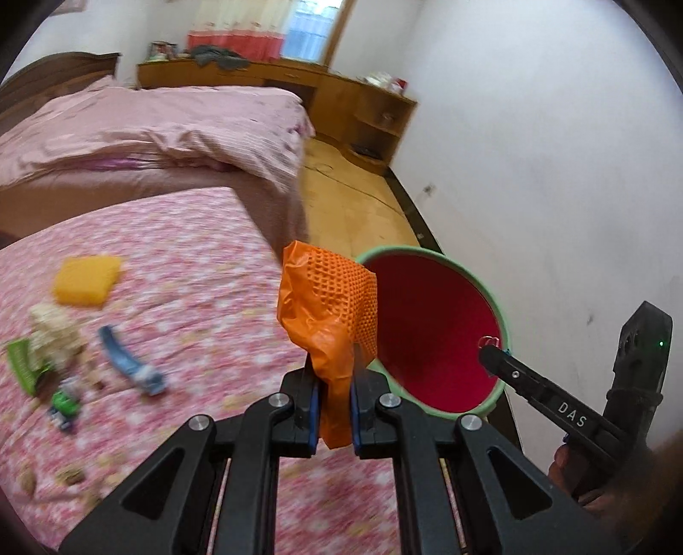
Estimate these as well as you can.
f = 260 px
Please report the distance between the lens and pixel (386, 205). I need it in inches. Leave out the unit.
74.9

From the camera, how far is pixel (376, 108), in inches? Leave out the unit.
83.2

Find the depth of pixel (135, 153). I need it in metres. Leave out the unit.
0.535

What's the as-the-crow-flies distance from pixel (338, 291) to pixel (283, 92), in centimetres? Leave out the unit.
199.4

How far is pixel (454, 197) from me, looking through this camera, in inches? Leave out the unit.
52.1

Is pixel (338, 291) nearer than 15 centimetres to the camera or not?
Yes

